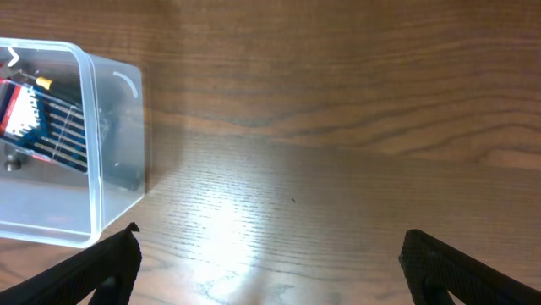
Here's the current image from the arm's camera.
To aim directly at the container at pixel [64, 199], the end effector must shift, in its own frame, down.
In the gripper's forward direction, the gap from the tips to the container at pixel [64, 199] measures 23.3 cm.
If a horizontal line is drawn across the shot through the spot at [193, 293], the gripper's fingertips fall above it.
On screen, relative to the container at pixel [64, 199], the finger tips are lower.
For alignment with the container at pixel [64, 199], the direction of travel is left.
